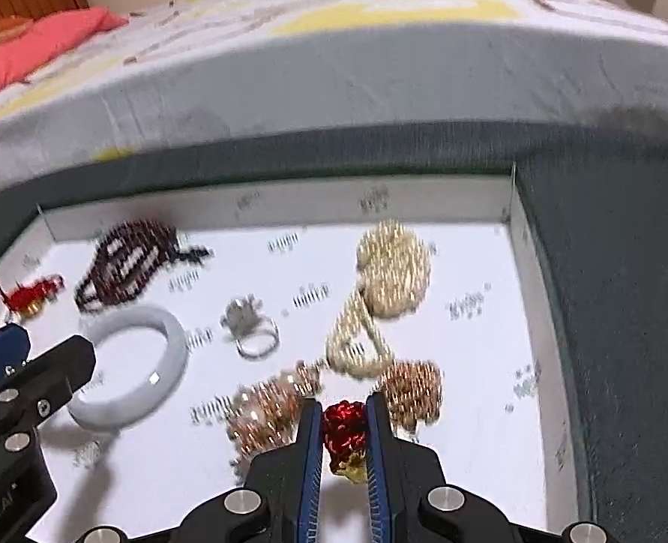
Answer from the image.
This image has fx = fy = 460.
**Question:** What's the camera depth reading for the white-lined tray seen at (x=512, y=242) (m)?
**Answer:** 0.222

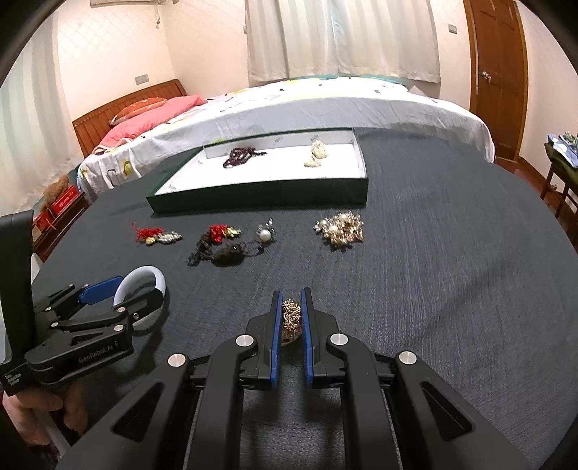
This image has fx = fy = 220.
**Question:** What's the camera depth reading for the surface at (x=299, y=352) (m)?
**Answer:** 0.138

